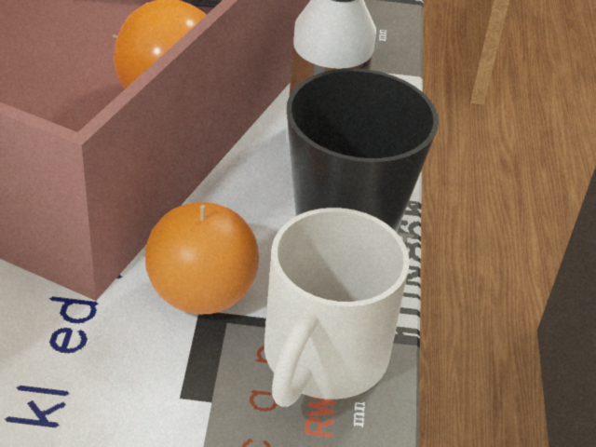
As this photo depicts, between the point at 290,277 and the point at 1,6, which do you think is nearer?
the point at 290,277

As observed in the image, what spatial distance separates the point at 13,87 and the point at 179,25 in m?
0.146

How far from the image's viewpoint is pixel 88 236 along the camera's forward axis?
1.885 ft

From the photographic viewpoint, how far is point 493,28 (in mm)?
2214

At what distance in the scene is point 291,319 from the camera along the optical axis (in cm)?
53.9

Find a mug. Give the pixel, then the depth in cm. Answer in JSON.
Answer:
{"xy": [329, 328], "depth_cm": 53.0}

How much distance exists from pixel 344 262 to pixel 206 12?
13.19 inches

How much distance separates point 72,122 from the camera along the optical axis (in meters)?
0.728

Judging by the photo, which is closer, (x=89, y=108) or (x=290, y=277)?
(x=290, y=277)

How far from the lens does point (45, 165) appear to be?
55.3cm

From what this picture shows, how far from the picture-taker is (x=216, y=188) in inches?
27.25

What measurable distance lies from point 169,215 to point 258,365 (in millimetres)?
100

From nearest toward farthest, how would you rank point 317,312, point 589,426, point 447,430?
point 317,312 < point 589,426 < point 447,430

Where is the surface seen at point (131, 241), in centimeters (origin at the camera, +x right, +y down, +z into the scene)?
(-10.2, 1.1, 62.7)

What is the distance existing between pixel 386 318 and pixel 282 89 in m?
0.289

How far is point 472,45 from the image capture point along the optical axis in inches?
95.68

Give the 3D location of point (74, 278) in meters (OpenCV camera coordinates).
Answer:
(-0.133, 0.033, 0.607)

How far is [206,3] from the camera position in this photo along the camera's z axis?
2.768 feet
